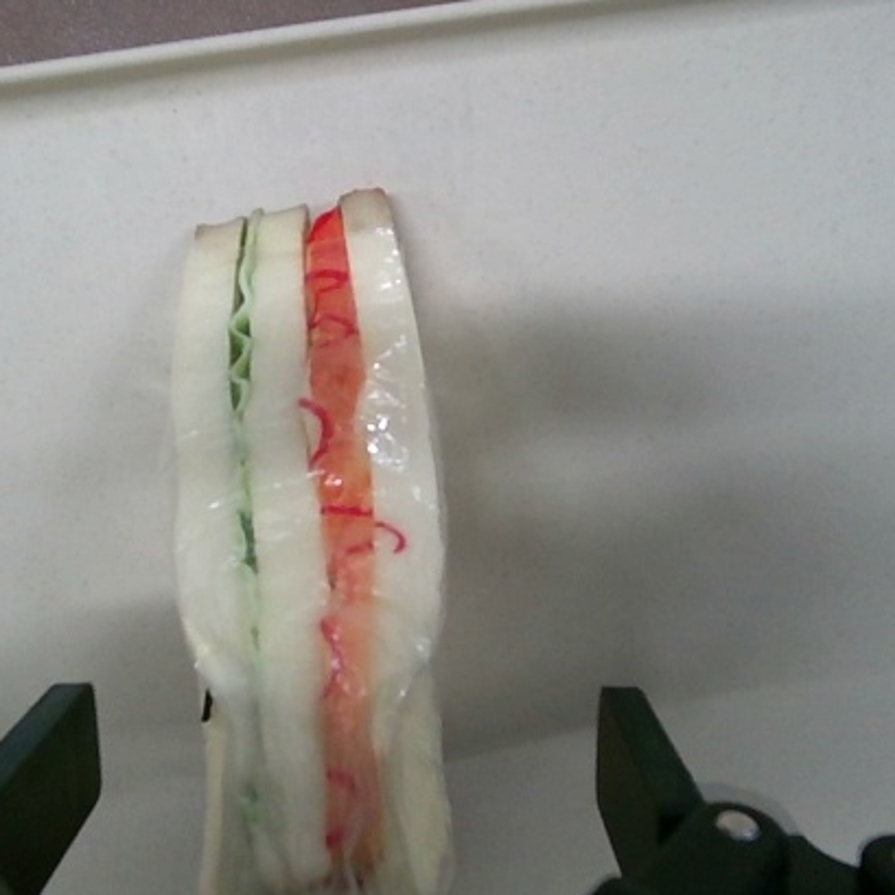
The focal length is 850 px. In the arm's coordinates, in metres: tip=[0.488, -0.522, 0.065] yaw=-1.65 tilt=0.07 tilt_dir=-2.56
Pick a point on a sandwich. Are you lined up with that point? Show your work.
Sandwich: pixel (303, 591)
Where the gripper would land: (354, 699)
Error right in the image: about -0.007 m
Error up in the image: about 0.030 m
Image right, in the arm's axes = (cos(yaw), sin(yaw)) = (cos(-1.65), sin(-1.65)) = (-0.079, -0.997)
Image up, in the arm's axes = (-sin(yaw), cos(yaw)) = (0.997, -0.079)
Move = error right * image right + error up * image up = -0.007 * (-0.079, -0.997) + 0.030 * (0.997, -0.079) = (0.030, 0.005) m
Target = tip + move = (0.488, -0.522) + (0.030, 0.005) = (0.518, -0.517) m
Length of the move = sqrt(0.030^2 + 0.005^2) = 0.030 m
Lined up (within 0.02 m)? 0.030 >= 0.02, so no
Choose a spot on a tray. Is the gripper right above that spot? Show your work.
Tray: pixel (762, 329)
Where the gripper would land: (354, 699)
Error right in the image: about 0.101 m
Error up in the image: about 0.064 m
Image right, in the arm's axes = (cos(yaw), sin(yaw)) = (cos(-1.65), sin(-1.65)) = (-0.079, -0.997)
Image up, in the arm's axes = (-sin(yaw), cos(yaw)) = (0.997, -0.079)
Move = error right * image right + error up * image up = 0.101 * (-0.079, -0.997) + 0.064 * (0.997, -0.079) = (0.056, -0.106) m
Target = tip + move = (0.488, -0.522) + (0.056, -0.106) = (0.544, -0.628) m
Length of the move = sqrt(0.056^2 + (-0.106)^2) = 0.120 m
Lined up (within 0.02 m)? 0.120 >= 0.02, so no
